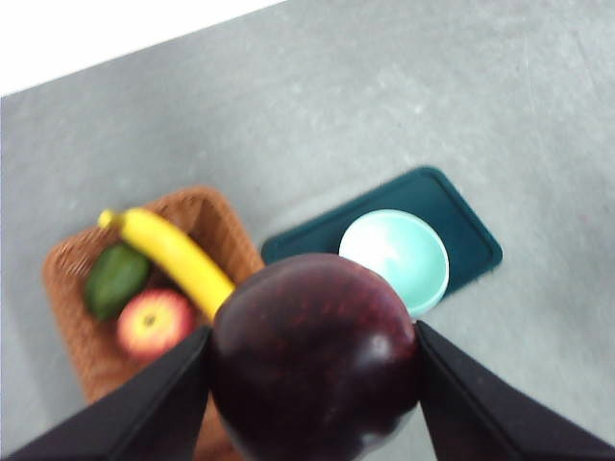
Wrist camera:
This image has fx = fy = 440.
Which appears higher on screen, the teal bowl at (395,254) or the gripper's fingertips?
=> In the frame, the teal bowl at (395,254) appears higher than the gripper's fingertips.
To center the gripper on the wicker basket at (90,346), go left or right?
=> My answer: left.
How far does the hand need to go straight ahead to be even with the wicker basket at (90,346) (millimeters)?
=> 249 mm or so.
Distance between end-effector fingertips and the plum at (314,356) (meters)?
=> 0.028 m away.
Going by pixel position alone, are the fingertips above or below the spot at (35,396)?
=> In the shot, the fingertips are above the spot at (35,396).
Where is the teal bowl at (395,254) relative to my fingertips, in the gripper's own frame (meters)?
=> You'd move 0.096 m right, 0.141 m down and 0.380 m forward.
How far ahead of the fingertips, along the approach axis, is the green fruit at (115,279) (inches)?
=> Estimated 11.3 in.
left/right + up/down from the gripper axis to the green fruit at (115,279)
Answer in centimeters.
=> You'd move 20.0 cm left and 12.7 cm down.
